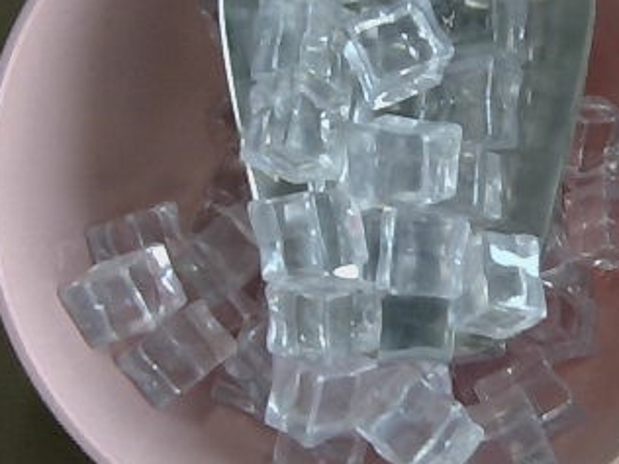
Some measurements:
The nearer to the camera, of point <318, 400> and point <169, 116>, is point <318, 400>.
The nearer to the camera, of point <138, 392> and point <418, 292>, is point <418, 292>.
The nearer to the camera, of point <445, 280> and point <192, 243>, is point <445, 280>.
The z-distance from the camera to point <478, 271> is 230 millimeters.
